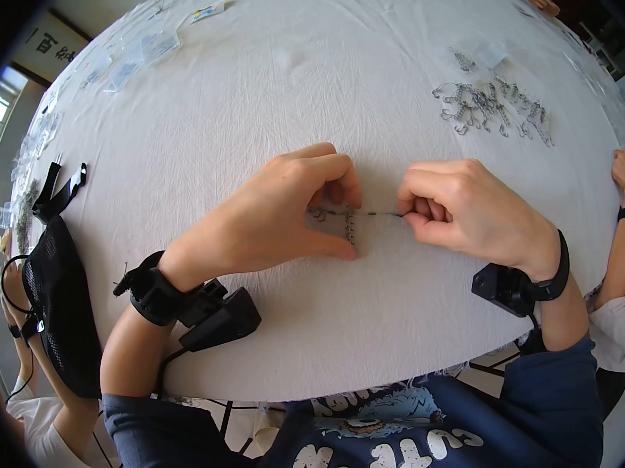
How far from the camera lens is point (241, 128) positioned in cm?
21.0

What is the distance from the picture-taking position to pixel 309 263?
0.191m

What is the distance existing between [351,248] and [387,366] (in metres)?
0.108

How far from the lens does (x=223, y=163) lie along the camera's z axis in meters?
0.207

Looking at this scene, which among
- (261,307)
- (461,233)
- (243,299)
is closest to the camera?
(461,233)

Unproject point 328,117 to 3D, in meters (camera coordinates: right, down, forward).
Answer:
(0.013, -0.109, 0.205)

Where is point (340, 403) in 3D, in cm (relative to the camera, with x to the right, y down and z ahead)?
(4.0, 26.2, 30.2)

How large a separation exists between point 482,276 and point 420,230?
7.2 cm

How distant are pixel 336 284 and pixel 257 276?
6.5cm

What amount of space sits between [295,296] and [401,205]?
0.111m

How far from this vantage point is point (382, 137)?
0.199 m

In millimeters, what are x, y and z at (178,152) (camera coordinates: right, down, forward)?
(-141, -86, 214)

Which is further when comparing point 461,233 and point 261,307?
point 261,307

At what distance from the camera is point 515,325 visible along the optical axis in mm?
166

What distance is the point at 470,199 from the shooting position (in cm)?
11.5

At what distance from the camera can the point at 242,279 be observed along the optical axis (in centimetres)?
19.3

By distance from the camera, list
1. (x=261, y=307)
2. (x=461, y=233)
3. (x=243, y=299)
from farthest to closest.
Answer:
(x=261, y=307) → (x=243, y=299) → (x=461, y=233)

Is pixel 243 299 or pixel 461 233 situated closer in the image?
pixel 461 233

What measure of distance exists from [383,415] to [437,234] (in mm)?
283

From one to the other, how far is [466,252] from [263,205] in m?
0.136

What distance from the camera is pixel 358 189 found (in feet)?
0.573

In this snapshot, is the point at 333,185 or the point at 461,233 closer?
the point at 461,233

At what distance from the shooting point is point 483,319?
0.172 metres
